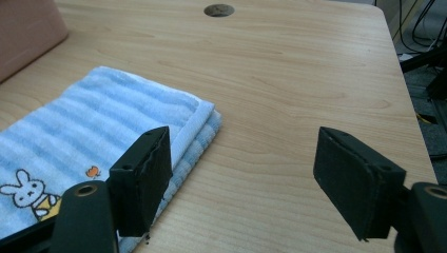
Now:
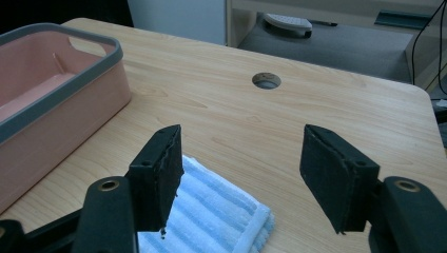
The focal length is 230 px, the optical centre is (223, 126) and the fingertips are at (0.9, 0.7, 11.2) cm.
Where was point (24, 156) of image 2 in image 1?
out of view
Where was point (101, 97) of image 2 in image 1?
[23, 22]
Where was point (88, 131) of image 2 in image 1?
[12, 63]
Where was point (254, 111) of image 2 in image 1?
[205, 36]
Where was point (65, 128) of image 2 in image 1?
out of view
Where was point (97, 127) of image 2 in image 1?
[26, 61]
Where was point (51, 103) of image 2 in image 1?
out of view
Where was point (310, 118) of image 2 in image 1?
[264, 37]
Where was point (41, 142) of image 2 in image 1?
out of view
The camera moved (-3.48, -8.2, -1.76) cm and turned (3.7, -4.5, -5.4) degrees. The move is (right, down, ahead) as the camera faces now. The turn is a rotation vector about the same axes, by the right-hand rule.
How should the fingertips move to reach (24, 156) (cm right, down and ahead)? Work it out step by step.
In image 1: out of view, so can't triangulate
Estimated depth ≈ 23.4 cm
Right of the camera ≈ -20.4 cm
Down from the camera ≈ 3.1 cm
From the fingertips = (right, down, depth) - fingertips = (-20.4, 3.1, 23.4) - (0.9, 0.7, 11.2) = (-21.3, 2.4, 12.2) cm
Between the fingers? no
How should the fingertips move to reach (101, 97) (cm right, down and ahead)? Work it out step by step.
In image 1: (23, 22)
Lens distortion: small
With the camera's turn undone = (23, 22) rotated by (-3.7, 4.5, 5.4) degrees = (66, 29)
Shift in y = 29 - 97 = -68 px
Pixels from centre = 29 - 126 = -97 px
Depth = (focal length * move down - pixels from centre * move ahead) / shift = (230 * (-8.2) - (-97) * (-1.76)) / (-68) = (-1886 - 170.72) / (-68) = -2056.72 / (-68) = 30.2 cm
Right of the camera = (x - centre x) * depth / focal length = (101 - 223) * 30.2 / 230 = -16.0 cm
Down from the camera = (y - centre y) * depth / focal length = (97 - 126) * 30.2 / 230 = -3.8 cm
From the fingertips = (right, down, depth) - fingertips = (-16.0, -3.8, 30.2) - (0.9, 0.7, 11.2) = (-16.9, -4.5, 19.0) cm
Between the fingers? no
